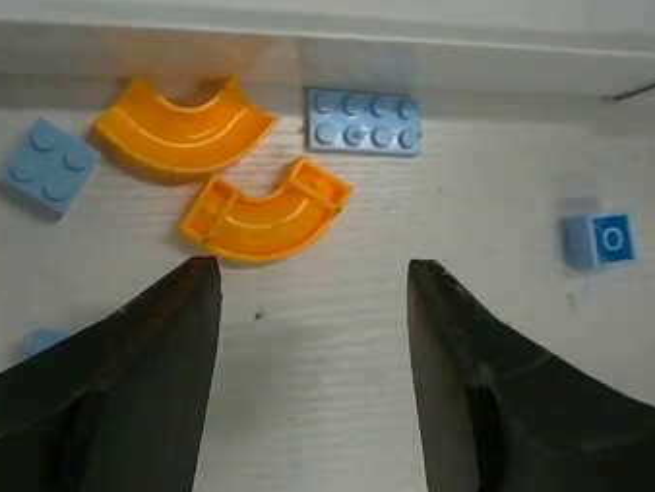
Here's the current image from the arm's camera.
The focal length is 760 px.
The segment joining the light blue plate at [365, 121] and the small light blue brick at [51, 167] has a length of 3 in.
